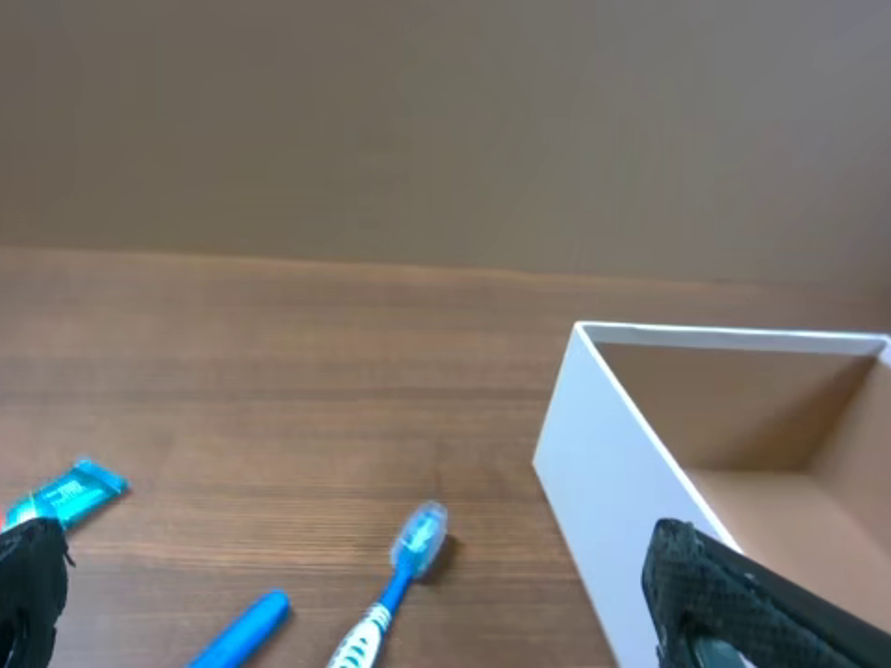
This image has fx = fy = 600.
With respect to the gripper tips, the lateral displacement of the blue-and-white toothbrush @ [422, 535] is 3 centimeters right.
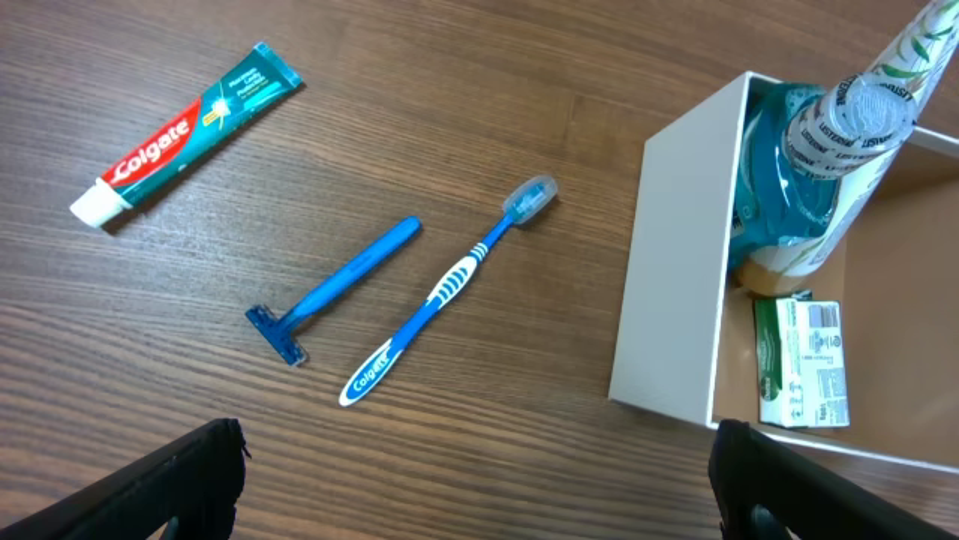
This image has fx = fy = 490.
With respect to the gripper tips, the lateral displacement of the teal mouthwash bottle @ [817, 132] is 14 centimeters right.
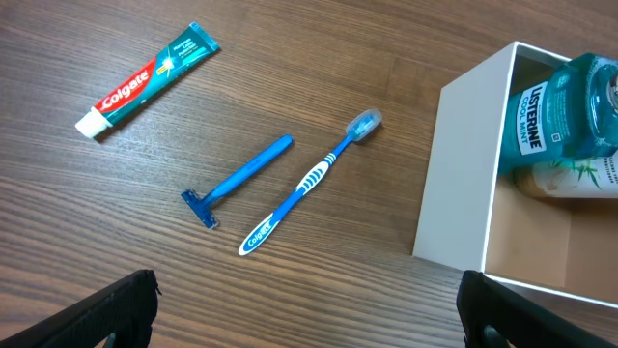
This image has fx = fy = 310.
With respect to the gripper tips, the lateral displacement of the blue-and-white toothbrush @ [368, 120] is 6 centimeters right.
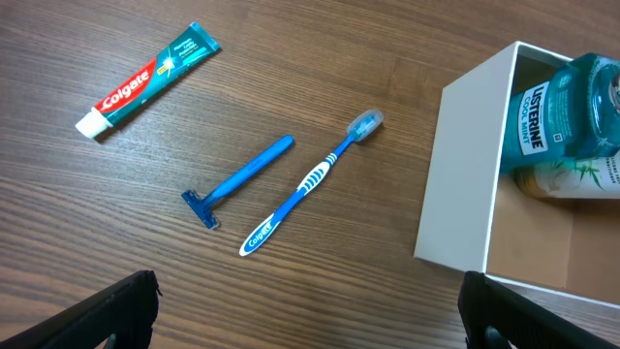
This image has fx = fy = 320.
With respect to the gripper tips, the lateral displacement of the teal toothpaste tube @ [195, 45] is 11 centimeters left.
